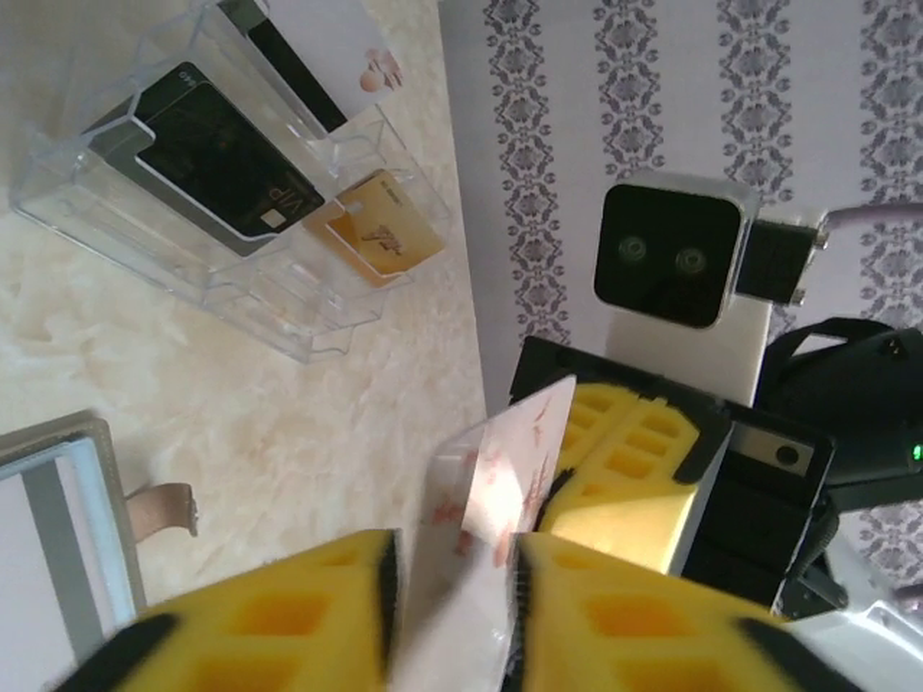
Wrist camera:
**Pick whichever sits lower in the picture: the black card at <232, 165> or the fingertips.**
The fingertips.

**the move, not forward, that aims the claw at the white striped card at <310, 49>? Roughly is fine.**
Left 6 cm, up 8 cm.

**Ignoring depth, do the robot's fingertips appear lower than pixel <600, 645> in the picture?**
No.

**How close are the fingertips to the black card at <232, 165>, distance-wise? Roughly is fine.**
22 cm.

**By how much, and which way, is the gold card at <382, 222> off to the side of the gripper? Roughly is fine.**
Left 4 cm.

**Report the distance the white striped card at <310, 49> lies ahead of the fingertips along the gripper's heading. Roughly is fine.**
21 cm.

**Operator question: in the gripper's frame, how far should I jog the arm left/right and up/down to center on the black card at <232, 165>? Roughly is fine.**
Left 10 cm, up 4 cm.

